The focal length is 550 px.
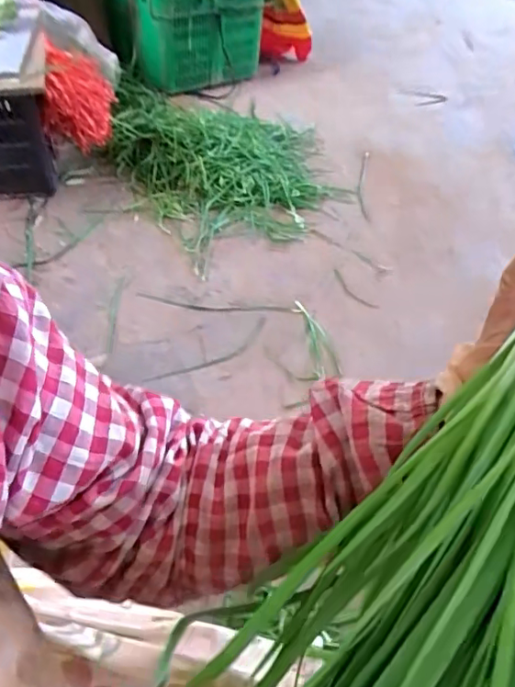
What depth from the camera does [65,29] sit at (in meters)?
1.52

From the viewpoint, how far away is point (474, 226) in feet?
4.40

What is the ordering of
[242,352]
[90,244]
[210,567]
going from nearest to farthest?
[210,567] → [242,352] → [90,244]

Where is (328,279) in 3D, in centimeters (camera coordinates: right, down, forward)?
(15.6, -14.1, 122.1)

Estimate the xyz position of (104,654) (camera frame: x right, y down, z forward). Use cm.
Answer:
(-10.2, 20.6, 36.4)

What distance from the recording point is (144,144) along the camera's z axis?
1477mm

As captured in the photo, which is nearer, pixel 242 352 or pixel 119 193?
pixel 242 352

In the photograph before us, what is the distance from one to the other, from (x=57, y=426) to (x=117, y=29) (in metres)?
2.05

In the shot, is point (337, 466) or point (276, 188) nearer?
point (337, 466)

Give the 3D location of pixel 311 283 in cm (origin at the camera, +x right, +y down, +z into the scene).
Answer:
(12.1, -13.5, 123.5)

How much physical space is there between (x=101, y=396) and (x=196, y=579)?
0.372 ft

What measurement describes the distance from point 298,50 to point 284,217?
3.227ft

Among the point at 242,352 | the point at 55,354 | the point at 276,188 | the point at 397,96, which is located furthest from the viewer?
the point at 397,96

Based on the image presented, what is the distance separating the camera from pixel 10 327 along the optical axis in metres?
0.21

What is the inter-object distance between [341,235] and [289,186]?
0.22 meters

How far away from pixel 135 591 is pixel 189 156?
132.7cm

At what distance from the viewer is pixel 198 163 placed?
4.656 ft

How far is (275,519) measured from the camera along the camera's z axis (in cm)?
28.0

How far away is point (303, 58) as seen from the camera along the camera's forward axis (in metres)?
2.06

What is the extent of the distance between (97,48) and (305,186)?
0.73m

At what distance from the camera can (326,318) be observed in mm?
1203

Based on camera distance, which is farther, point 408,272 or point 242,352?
point 408,272

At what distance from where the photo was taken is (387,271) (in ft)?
4.17
